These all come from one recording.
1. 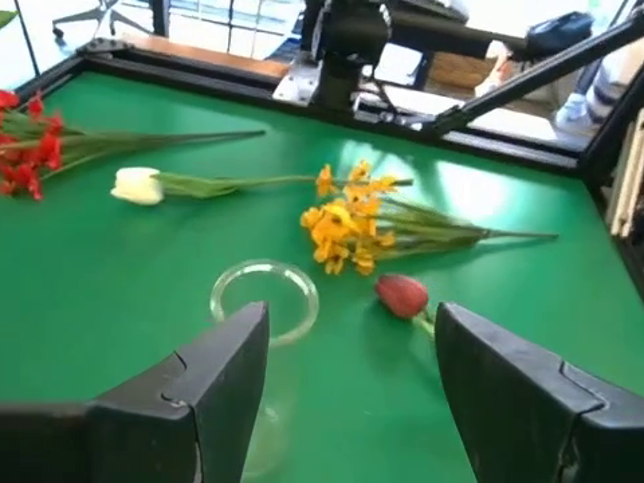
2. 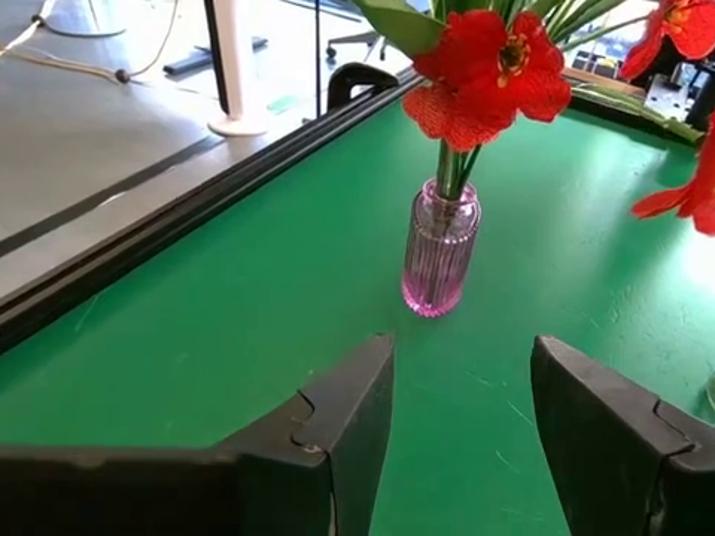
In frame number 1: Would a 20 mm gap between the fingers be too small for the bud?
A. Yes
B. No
A
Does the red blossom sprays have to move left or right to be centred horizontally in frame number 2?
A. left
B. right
A
